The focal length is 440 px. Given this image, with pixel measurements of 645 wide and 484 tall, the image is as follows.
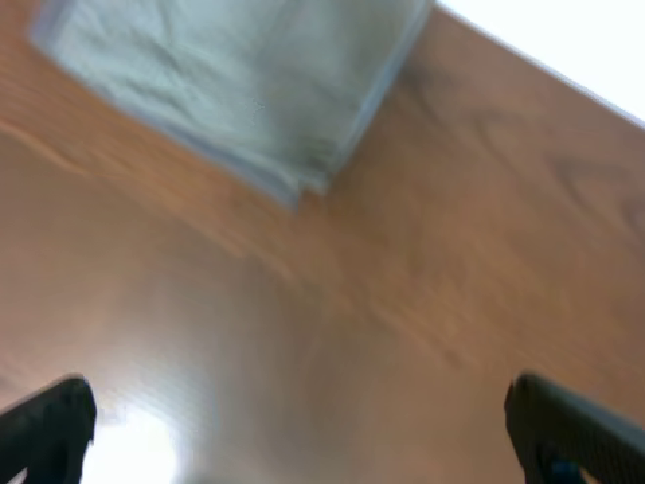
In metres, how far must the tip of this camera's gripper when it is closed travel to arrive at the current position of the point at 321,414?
0.350

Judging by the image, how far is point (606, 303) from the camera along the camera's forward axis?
19.44 inches

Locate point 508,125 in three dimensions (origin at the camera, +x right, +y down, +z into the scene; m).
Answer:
(0.206, -0.129, 0.493)

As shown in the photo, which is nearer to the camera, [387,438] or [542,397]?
[542,397]

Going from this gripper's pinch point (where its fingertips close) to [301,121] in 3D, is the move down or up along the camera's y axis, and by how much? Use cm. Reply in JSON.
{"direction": "up", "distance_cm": 14.8}

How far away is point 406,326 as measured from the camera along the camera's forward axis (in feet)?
1.462

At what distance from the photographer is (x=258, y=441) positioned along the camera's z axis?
40.5cm

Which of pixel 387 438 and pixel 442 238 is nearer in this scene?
pixel 387 438

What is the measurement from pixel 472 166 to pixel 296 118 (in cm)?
20.1

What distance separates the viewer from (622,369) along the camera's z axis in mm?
489

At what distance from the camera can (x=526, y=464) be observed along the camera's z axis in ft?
0.294

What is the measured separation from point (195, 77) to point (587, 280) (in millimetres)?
461

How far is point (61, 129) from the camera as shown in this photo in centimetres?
40.1

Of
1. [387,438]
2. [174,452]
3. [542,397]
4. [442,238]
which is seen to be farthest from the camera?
[442,238]

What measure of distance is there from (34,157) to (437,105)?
16.11 inches

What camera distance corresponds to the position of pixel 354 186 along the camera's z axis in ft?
1.482

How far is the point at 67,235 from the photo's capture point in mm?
391

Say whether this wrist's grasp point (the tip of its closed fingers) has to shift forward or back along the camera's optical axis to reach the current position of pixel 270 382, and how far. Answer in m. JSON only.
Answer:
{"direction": "forward", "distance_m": 0.318}

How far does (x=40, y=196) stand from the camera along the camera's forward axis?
0.390 metres

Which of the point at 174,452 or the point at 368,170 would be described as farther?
the point at 368,170

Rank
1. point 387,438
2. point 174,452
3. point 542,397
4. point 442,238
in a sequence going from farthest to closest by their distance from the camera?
point 442,238
point 387,438
point 174,452
point 542,397

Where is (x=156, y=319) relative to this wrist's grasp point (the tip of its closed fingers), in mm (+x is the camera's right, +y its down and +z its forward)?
(-149, 38, 304)

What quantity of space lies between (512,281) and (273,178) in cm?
27.6

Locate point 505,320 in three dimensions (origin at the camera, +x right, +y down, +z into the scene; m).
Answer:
(0.192, 0.083, 0.467)

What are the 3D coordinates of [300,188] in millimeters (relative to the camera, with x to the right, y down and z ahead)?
(-22, -51, 424)

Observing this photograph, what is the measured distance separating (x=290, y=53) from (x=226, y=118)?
0.090 metres

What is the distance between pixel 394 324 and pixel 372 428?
102 millimetres
